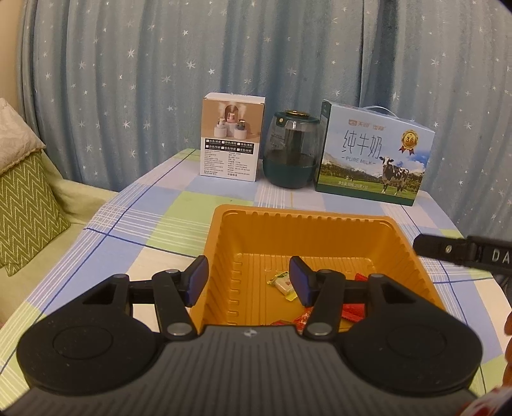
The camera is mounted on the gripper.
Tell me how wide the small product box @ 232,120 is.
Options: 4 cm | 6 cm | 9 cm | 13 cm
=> 13 cm
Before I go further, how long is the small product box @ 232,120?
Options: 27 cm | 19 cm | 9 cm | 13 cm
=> 19 cm
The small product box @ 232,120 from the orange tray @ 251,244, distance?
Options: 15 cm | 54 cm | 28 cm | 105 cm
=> 28 cm
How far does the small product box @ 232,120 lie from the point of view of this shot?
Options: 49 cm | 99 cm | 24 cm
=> 49 cm
